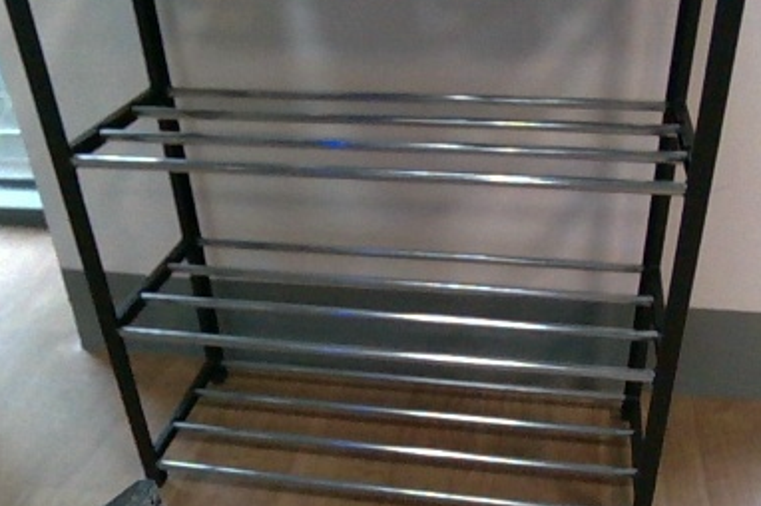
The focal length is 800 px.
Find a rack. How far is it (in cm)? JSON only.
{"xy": [512, 395], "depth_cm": 94.8}
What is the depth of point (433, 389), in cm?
95.6
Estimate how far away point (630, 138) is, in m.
0.748
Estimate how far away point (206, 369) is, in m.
0.961
